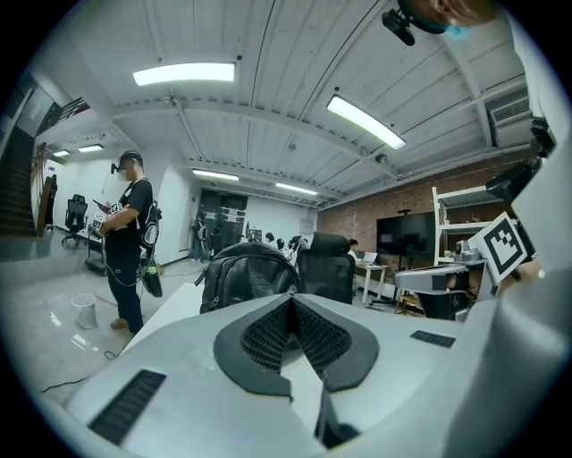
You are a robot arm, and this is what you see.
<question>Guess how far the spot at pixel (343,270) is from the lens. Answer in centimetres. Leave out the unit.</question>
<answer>100.4</answer>
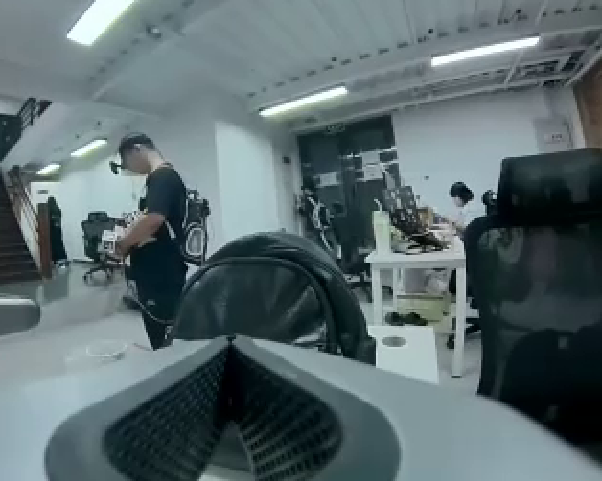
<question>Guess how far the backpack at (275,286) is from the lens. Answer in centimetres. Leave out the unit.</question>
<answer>37.4</answer>
